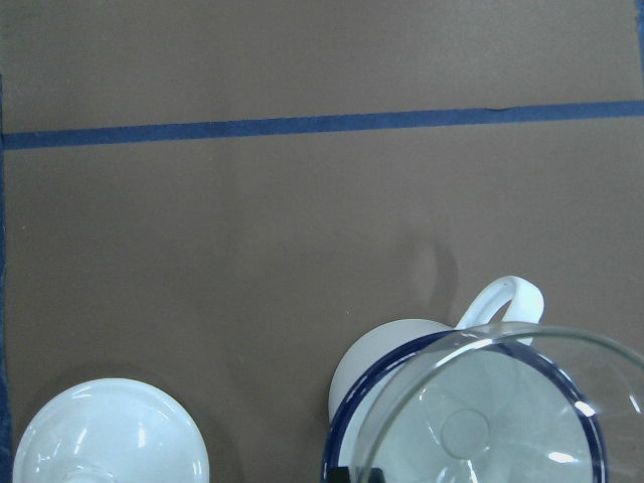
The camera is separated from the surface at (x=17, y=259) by 10.7 inches.
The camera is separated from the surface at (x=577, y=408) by 7.7 inches.
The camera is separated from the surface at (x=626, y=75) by 11.1 inches.
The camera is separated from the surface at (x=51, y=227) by 10.7 inches.
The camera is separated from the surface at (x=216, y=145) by 10.9 inches.
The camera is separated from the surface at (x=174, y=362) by 10.7 inches.
